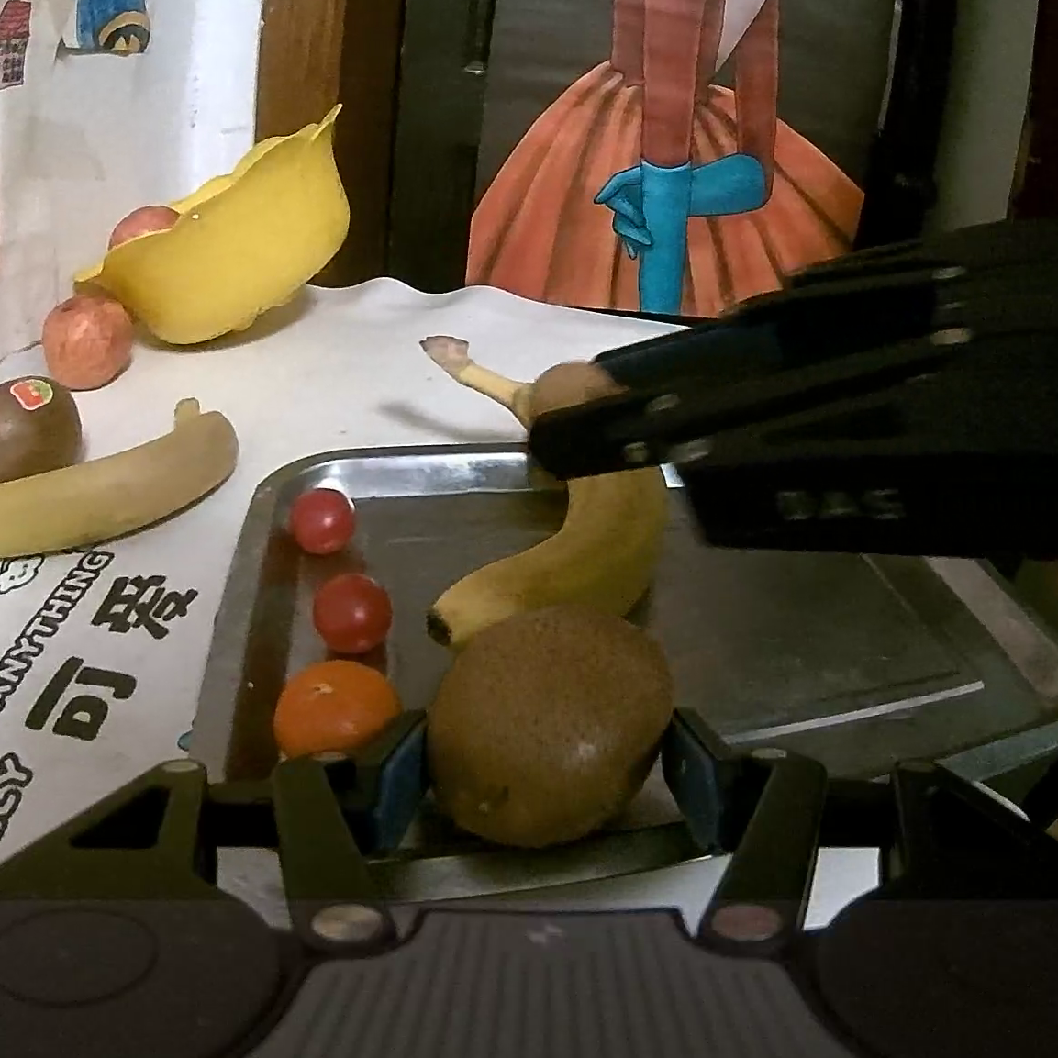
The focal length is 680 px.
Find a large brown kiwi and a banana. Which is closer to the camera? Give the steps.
Large brown kiwi: pixel (549, 717), depth ~ 13.3 cm
Banana: pixel (80, 506), depth ~ 21.7 cm
Comparison: 13.3 < 21.7
Answer: large brown kiwi
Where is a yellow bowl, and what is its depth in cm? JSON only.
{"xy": [263, 228], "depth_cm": 35.2}
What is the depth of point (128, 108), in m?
0.371
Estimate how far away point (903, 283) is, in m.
0.137
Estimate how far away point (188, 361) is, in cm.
39.6
